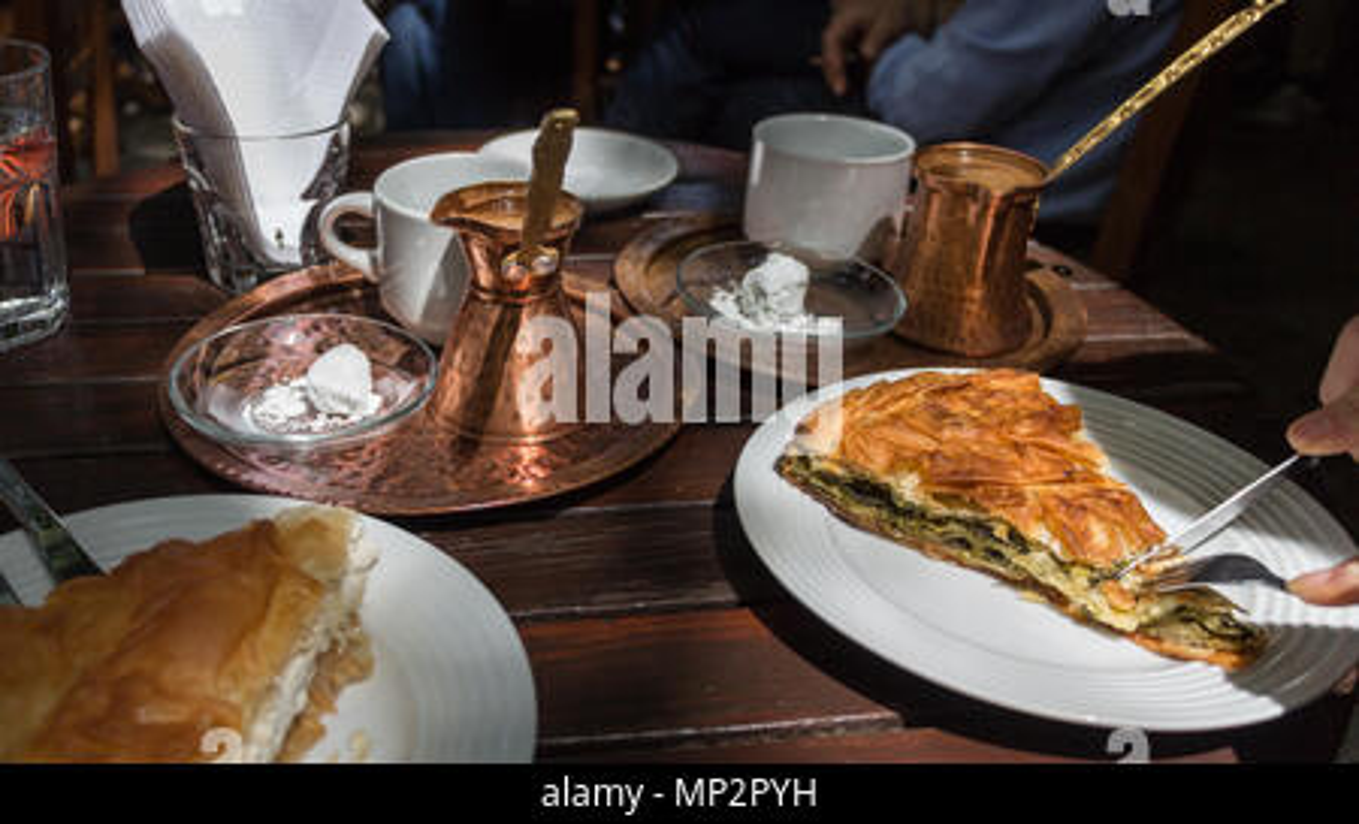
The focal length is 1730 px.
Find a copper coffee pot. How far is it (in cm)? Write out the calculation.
Location: (514, 306)
Edges: (499, 442), (551, 113)
Span in the image = sqrt((551 - 499)^2 + (442 - 113)^2) = 333 px
Physical span: about 14.1 cm
Depth = focal length * physical span / span in the image = 1730 * 14.1 / 333 = 73.3 cm
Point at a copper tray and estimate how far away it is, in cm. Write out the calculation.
Location: (409, 448)
Edges: (167, 369), (650, 454)
Span in the image = sqrt((650 - 167)^2 + (454 - 369)^2) = 490 px
Physical span: about 20.5 cm
Depth = focal length * physical span / span in the image = 1730 * 20.5 / 490 = 72.4 cm
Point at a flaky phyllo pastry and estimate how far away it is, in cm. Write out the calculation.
Location: (1007, 502)
Edges: (825, 405), (1260, 641)
Span in the image = sqrt((1260 - 825)^2 + (641 - 405)^2) = 495 px
Physical span: about 20.7 cm
Depth = focal length * physical span / span in the image = 1730 * 20.7 / 495 = 72.3 cm
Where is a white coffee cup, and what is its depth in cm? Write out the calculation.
Location: (412, 239)
Edges: (397, 321), (439, 155)
Span in the image = sqrt((439 - 397)^2 + (321 - 155)^2) = 171 px
Physical span: about 7.8 cm
Depth = focal length * physical span / span in the image = 1730 * 7.8 / 171 = 78.9 cm
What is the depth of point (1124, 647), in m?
0.660
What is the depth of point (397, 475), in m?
0.718
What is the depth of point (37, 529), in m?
0.635
